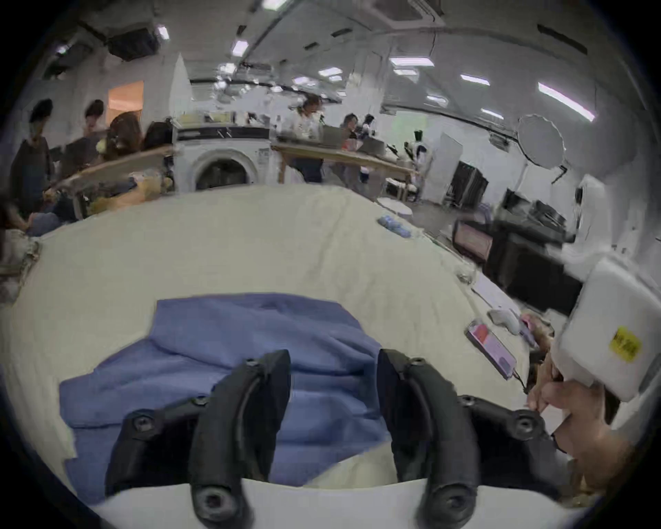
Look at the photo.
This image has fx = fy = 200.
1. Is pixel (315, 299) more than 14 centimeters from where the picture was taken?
yes
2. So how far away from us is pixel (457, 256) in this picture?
67.0 centimeters
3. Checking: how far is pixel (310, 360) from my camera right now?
23.4 centimeters
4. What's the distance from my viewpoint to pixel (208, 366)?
19.3 centimeters
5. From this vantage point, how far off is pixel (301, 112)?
172.3 centimeters
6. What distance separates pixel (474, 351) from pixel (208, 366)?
46.4 centimeters
